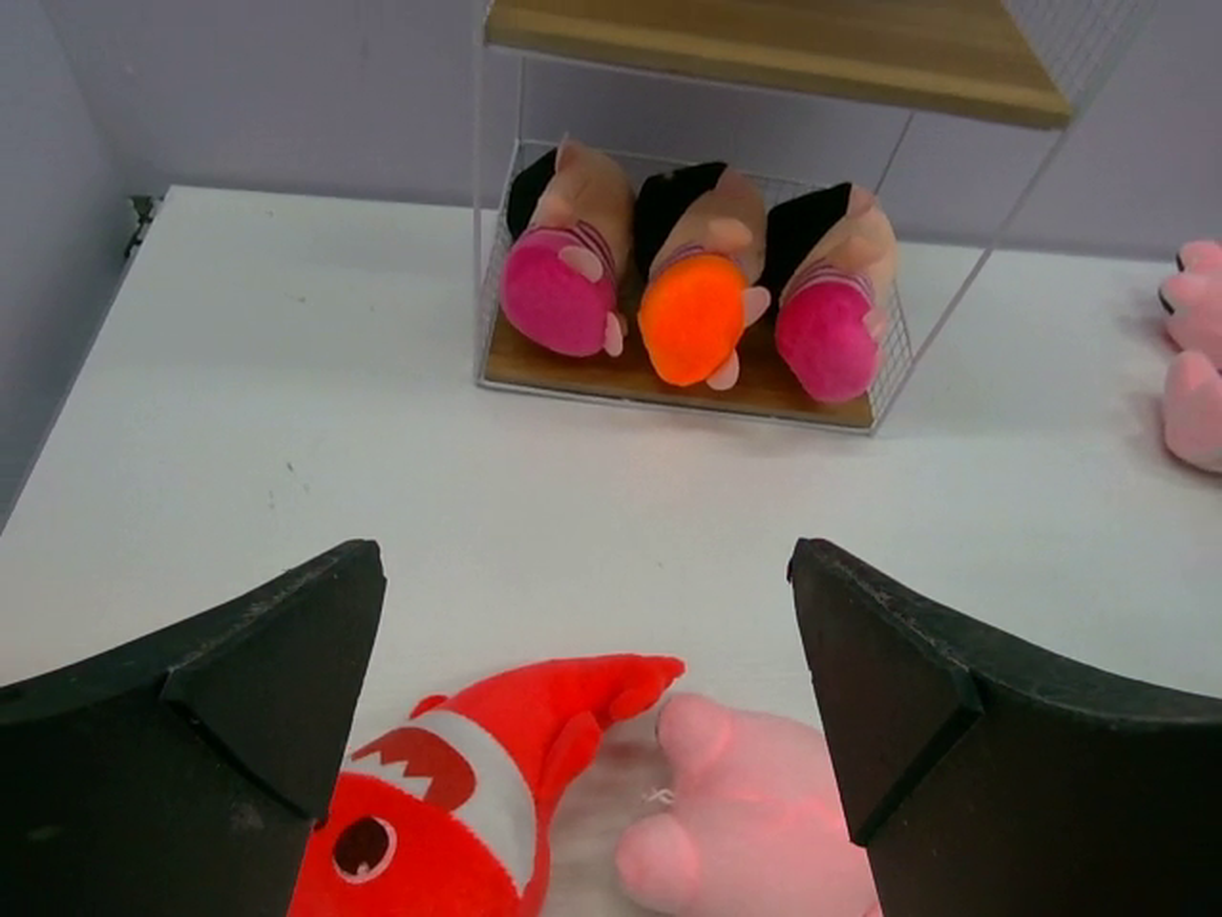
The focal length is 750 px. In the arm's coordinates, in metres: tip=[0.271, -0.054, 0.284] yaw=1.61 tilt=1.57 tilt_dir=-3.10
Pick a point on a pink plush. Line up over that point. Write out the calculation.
Pink plush: at (753, 835)
Where the gripper would land: (539, 822)
Offset right in the image ≈ 0.089 m
Offset up in the image ≈ -0.004 m
Image right, in the arm's axes = (cos(yaw), sin(yaw)) = (cos(1.61), sin(1.61)) = (-0.039, 0.999)
Image up, in the arm's axes = (-sin(yaw), cos(yaw)) = (-0.999, -0.039)
Move = offset right * image right + offset up * image up = 0.089 * (-0.039, 0.999) + (-0.004) * (-0.999, -0.039) = (0.001, 0.089) m
Goal = tip + move = (0.271, -0.054) + (0.001, 0.089) = (0.272, 0.035) m
Distance to move = sqrt(0.001^2 + 0.089^2) = 0.089 m
Lined up before moving (within 0.02 m)? 0.089 >= 0.02, so no
